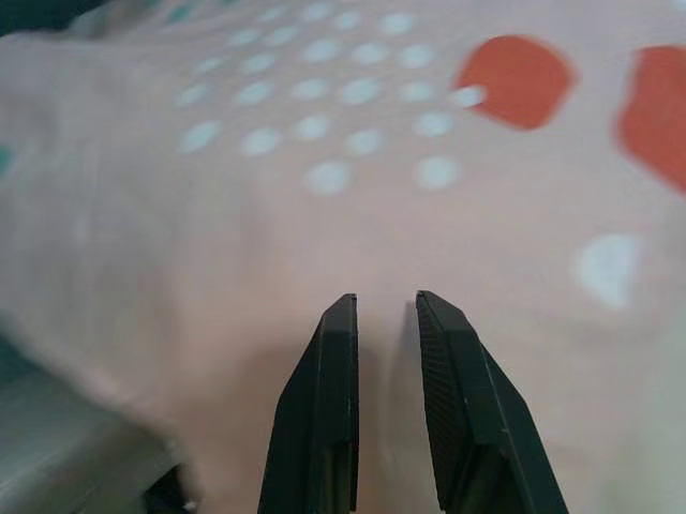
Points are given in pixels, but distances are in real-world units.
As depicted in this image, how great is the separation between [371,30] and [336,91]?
42mm

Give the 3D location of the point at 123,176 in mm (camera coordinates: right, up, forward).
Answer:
(-80, 28, 158)

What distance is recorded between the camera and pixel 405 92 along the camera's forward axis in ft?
0.538

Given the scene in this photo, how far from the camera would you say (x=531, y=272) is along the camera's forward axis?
126mm

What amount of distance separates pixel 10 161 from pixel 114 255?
2.87 inches

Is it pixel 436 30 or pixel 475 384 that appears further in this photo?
pixel 436 30

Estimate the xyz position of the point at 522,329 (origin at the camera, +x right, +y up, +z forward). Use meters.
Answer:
(0.049, -0.021, 0.120)

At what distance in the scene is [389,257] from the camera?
0.130 meters

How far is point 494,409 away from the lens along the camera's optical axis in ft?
0.231

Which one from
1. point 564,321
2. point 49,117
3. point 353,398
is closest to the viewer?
point 353,398

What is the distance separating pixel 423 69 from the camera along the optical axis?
16.9cm

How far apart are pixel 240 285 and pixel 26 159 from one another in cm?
11.5

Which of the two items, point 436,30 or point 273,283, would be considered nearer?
point 273,283

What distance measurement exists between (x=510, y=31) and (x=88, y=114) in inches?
6.83

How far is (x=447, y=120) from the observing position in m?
0.154

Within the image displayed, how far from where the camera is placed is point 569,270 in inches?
4.97

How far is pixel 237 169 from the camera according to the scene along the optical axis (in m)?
0.148

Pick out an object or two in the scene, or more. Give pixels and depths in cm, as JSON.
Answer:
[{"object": "pillow fabric", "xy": [353, 181], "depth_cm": 14.4}]
